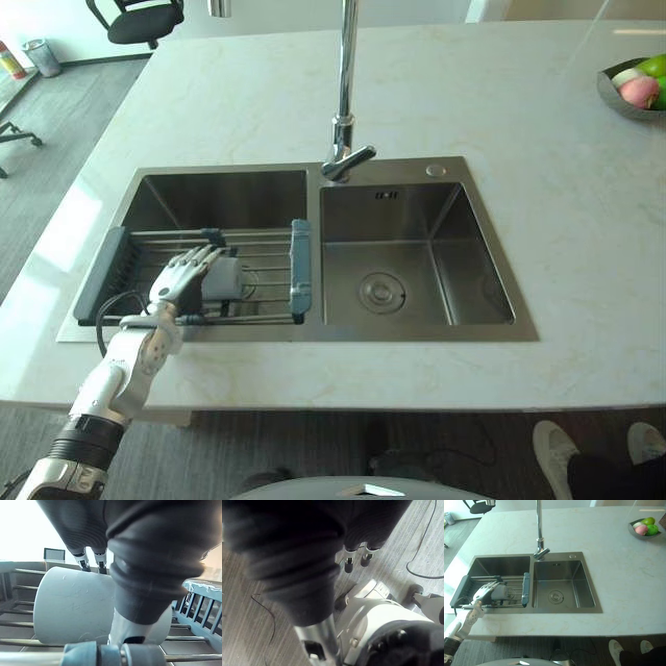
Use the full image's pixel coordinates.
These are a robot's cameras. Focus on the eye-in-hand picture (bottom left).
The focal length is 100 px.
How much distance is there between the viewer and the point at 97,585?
10.7cm

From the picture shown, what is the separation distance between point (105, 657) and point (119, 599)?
2.9 cm

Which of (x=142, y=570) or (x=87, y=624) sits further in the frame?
(x=87, y=624)

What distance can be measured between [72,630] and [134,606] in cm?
6.6

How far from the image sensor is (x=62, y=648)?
12.7 centimetres

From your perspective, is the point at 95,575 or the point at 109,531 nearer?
the point at 109,531

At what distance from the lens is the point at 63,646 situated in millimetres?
127

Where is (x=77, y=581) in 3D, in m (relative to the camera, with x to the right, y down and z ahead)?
(-0.036, -0.005, 0.105)

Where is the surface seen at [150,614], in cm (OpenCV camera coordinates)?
(2.1, 1.7, 6.1)

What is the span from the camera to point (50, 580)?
99mm

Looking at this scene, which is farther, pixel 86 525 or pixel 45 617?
pixel 45 617

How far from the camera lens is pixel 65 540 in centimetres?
8.0

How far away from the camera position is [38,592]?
0.092 metres

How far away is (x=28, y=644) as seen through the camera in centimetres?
10.8

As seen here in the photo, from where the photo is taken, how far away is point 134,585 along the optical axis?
5.3 cm

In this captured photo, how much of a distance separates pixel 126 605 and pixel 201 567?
1.70 inches

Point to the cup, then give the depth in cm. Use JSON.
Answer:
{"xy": [71, 604], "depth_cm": 9.5}
